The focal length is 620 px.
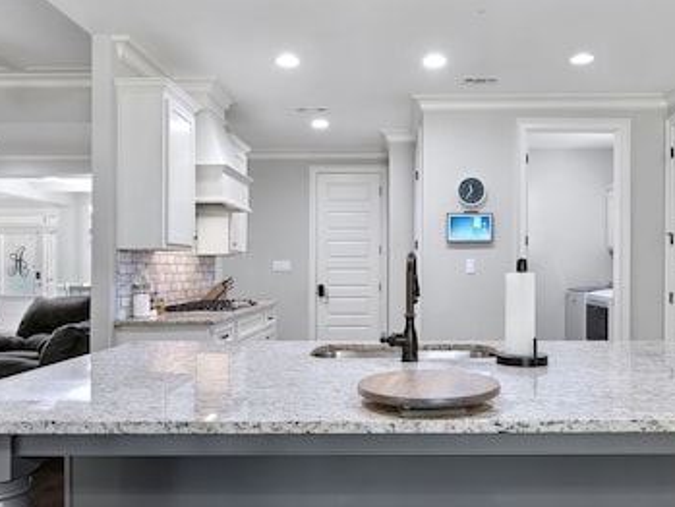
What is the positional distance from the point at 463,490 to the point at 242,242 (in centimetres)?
409

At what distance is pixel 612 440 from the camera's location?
124cm

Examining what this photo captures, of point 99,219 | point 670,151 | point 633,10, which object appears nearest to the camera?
point 633,10

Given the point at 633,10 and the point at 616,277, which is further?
the point at 616,277

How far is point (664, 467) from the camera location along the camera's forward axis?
1725 millimetres

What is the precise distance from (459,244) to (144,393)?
12.0 feet

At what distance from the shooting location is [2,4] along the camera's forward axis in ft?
12.0

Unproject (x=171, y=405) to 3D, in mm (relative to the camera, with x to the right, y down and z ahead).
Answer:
(-361, 335, 1384)

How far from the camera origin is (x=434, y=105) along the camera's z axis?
4840mm

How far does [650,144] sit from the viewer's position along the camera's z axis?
4633 mm

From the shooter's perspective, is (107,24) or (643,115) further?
(643,115)

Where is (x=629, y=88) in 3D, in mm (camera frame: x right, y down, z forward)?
(2181, -1231, 4441)

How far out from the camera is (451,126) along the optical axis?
4.85 m

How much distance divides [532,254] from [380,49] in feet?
12.3

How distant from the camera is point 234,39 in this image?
3773 mm

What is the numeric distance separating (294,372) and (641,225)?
3.82 metres

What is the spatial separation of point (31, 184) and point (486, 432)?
10589mm

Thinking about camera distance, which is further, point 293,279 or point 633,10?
point 293,279

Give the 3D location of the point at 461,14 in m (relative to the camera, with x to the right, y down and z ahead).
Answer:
(0.67, -1.27, 3.27)

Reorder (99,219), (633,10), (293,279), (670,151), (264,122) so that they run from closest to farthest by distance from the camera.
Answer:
(633,10)
(99,219)
(670,151)
(264,122)
(293,279)

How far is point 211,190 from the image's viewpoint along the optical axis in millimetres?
4746

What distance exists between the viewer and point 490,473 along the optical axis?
1775 millimetres

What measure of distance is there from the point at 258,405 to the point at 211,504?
2.12ft
